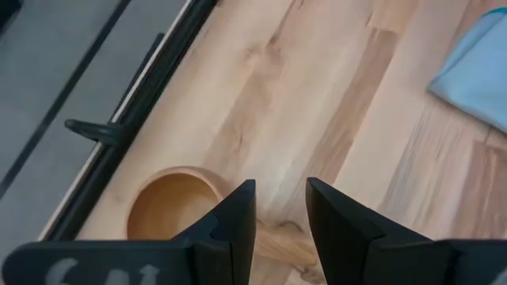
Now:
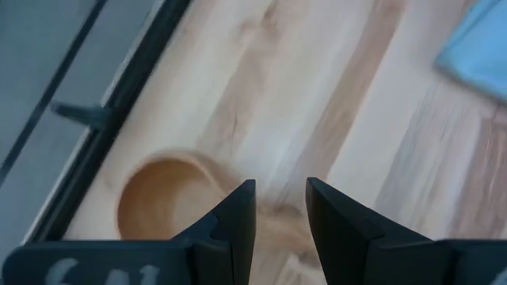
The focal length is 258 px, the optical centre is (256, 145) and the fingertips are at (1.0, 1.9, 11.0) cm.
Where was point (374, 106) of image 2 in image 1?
[373, 126]
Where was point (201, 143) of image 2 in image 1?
[208, 160]
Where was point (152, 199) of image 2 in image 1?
[161, 211]
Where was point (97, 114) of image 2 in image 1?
[108, 130]
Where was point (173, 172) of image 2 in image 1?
[182, 185]
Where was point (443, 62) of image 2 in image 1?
[435, 89]
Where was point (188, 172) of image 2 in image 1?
[195, 186]
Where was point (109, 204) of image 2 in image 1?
[119, 216]
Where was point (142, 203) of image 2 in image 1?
[150, 215]
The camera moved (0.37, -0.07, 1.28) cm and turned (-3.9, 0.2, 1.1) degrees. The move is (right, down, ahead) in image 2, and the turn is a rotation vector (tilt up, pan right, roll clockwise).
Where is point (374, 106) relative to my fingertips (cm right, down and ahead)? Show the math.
Match in image 1: (373, 126)
Lens distortion: small
Corrected for the turn = (373, 126) rotated by (3.9, -0.2, -1.1) degrees = (372, 106)
Disparity in x = 372 - 374 = -2 px, too small to triangulate
Depth ≈ 23.4 cm
Right of the camera = (x - centre x) · depth / focal length = (374 - 256) · 23.4 / 258 = 10.7 cm
Down from the camera = (y - centre y) · depth / focal length = (106 - 145) · 23.4 / 258 = -3.5 cm
From the fingertips = (right, down, depth) - fingertips = (10.7, -3.5, 23.4) - (1.0, 1.9, 11.0) = (9.7, -5.4, 12.4) cm
Would the fingertips close on that exact spot? no
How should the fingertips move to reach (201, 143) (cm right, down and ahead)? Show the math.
Match in image 1: (208, 160)
Lens distortion: small
Corrected for the turn = (208, 160) rotated by (3.9, -0.2, -1.1) degrees = (207, 143)
Disparity in x = 207 - 201 = 6 px, too small to triangulate
Depth ≈ 26.8 cm
Right of the camera = (x - centre x) · depth / focal length = (201 - 256) · 26.8 / 258 = -5.7 cm
Down from the camera = (y - centre y) · depth / focal length = (143 - 145) · 26.8 / 258 = -0.2 cm
From the fingertips = (right, down, depth) - fingertips = (-5.7, -0.2, 26.8) - (1.0, 1.9, 11.0) = (-6.7, -2.1, 15.8) cm
Would the fingertips close on that exact spot? no
